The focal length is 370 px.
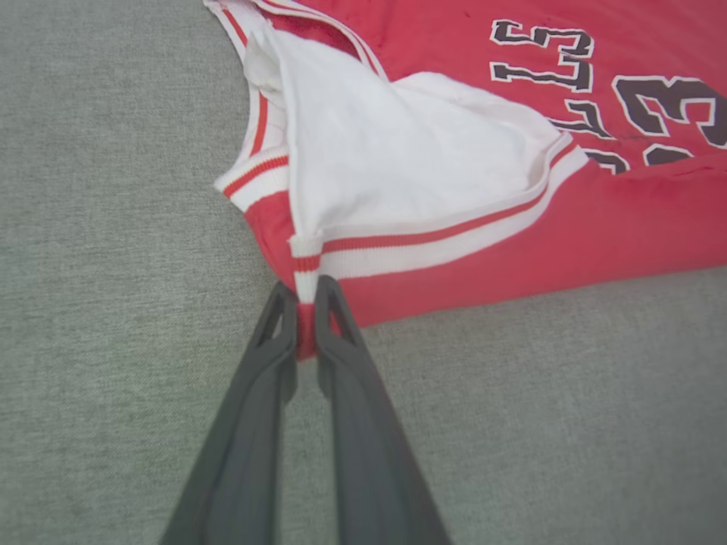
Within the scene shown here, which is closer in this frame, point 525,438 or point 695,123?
point 525,438

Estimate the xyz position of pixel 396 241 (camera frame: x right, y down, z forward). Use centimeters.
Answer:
(1.1, -1.1, 12.8)

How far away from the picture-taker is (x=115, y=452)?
0.401 ft

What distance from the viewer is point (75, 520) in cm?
11.5

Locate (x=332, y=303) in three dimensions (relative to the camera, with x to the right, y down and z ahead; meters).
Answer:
(-0.008, 0.008, 0.094)

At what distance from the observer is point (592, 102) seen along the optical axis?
217 mm

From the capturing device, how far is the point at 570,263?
6.84 inches

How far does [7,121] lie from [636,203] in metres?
0.30

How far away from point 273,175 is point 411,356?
3.52 inches

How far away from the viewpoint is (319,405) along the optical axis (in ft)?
0.47

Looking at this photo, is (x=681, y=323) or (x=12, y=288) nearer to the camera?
(x=12, y=288)

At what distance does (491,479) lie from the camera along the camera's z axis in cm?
15.3

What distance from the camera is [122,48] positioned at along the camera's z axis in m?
0.17

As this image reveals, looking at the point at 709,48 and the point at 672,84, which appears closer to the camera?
the point at 672,84

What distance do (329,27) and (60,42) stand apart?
0.14 metres

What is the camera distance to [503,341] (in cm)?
16.6

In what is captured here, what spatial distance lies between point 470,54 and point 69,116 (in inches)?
8.24

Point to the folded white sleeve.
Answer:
(404, 151)
